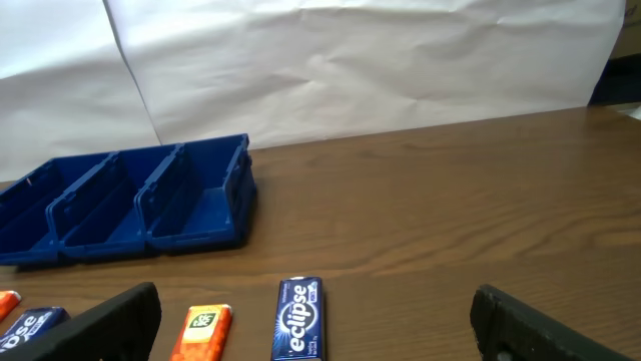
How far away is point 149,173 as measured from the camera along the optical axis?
493 mm

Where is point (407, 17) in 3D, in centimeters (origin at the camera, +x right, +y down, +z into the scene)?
(14.1, -26.5, 52.1)

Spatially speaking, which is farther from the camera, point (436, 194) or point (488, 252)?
point (436, 194)

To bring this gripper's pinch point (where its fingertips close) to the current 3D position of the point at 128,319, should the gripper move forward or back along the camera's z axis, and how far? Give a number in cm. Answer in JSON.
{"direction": "back", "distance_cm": 1.9}

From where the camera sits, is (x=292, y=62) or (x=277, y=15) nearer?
(x=277, y=15)

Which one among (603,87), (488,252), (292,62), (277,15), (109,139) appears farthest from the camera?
(603,87)

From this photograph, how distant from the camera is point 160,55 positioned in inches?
20.99

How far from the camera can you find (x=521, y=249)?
1.087 ft

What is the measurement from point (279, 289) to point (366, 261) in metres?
0.10

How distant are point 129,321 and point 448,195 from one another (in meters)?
0.41

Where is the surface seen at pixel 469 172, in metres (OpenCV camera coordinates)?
(0.215, -0.015, 0.467)

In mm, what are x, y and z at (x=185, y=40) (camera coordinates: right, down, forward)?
(-213, -229, 523)

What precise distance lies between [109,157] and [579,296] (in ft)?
1.84

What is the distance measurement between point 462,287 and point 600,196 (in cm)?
23.7

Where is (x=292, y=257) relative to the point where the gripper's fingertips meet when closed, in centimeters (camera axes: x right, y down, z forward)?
(-2.9, 5.0, 26.2)

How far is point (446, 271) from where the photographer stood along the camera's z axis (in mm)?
319

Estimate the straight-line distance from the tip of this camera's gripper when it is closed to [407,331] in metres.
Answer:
0.21

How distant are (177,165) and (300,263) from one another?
0.716 feet

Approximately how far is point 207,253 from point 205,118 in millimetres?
297

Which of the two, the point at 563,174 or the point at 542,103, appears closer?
the point at 563,174

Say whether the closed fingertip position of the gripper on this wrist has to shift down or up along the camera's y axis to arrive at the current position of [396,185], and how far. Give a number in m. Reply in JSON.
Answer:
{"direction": "up", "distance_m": 0.029}

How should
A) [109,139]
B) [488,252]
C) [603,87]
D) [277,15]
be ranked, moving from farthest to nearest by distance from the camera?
[603,87], [109,139], [277,15], [488,252]

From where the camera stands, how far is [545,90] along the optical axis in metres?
0.59

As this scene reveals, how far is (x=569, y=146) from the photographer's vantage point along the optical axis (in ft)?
1.63

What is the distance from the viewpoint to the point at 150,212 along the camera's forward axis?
367mm

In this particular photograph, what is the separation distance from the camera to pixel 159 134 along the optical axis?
0.60 metres

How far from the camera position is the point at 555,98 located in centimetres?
60.4
